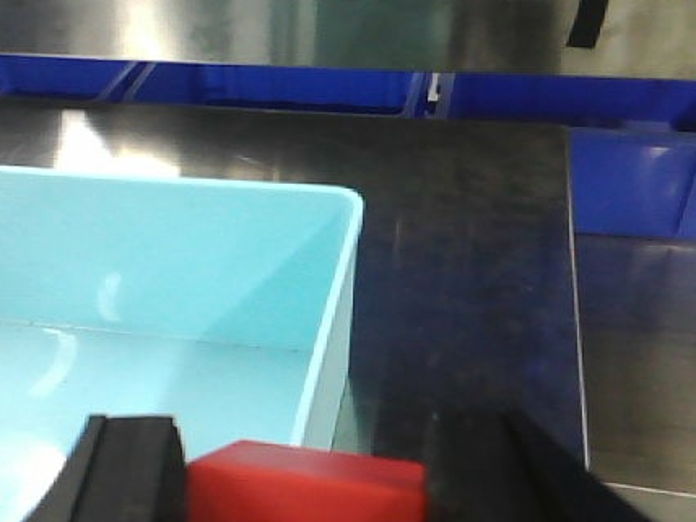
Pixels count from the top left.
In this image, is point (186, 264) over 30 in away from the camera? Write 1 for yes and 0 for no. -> 0
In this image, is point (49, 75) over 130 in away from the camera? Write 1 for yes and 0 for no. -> 0
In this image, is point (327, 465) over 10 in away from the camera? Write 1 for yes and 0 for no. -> 0
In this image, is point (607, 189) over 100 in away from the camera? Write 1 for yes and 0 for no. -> 0
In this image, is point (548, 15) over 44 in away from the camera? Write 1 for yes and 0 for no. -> 0
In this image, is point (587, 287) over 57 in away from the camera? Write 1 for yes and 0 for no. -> 0
